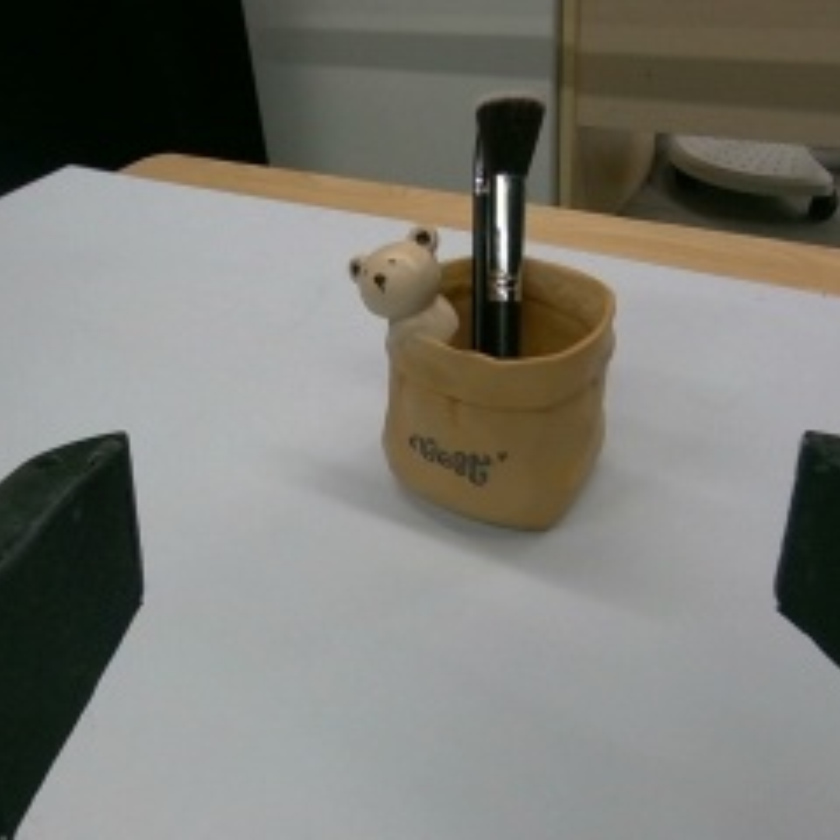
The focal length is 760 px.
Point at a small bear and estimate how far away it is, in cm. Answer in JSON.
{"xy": [400, 271], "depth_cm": 24.0}
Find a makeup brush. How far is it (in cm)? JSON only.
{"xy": [509, 113], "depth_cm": 26.4}
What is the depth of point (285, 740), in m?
0.225
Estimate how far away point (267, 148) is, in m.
1.815
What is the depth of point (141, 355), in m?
0.408
